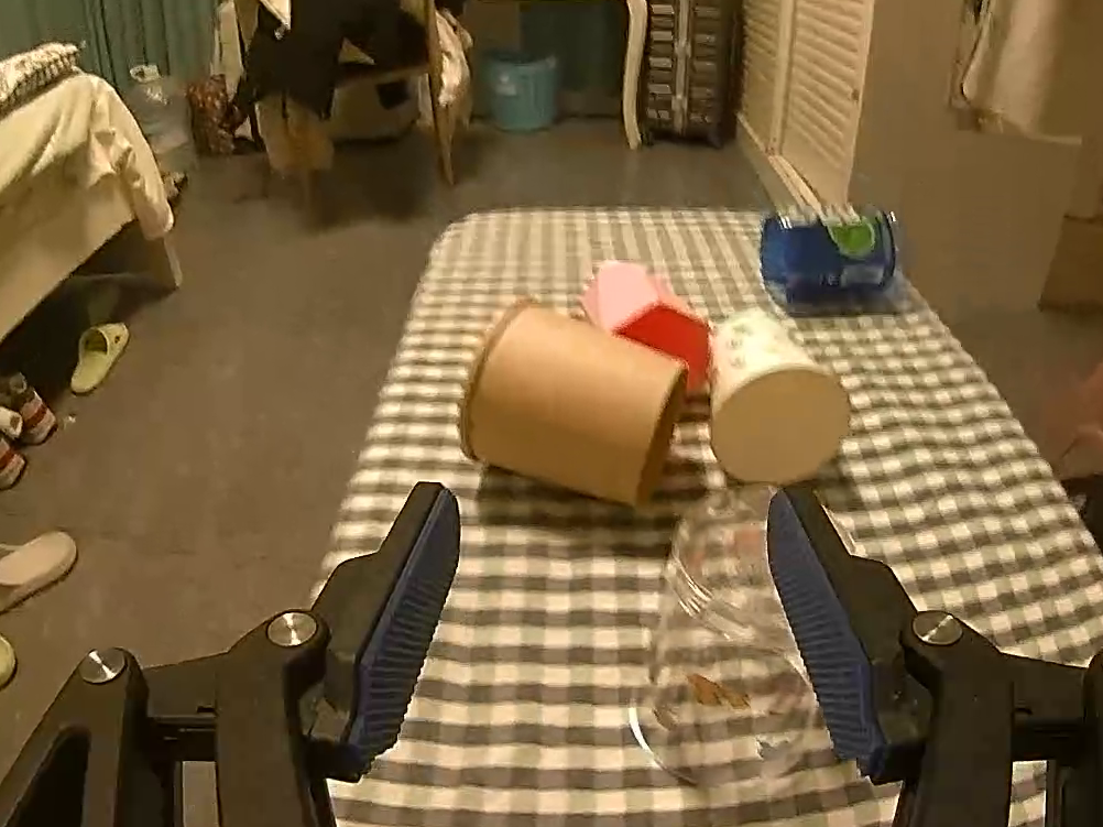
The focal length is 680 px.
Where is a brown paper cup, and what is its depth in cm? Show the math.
Pixel: (566, 404)
Opposite edges: (546, 481), (597, 329)
Size in the image = sqrt((597 - 546)^2 + (481 - 329)^2) = 160 px
Actual size ≈ 7.5 cm
Depth = focal length * actual size / size in the image = 680 * 7.5 / 160 = 31.9 cm
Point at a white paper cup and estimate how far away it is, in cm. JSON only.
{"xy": [779, 414], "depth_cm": 31.9}
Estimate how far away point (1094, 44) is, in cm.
111.7
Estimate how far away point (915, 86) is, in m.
1.222
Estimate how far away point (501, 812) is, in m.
0.190
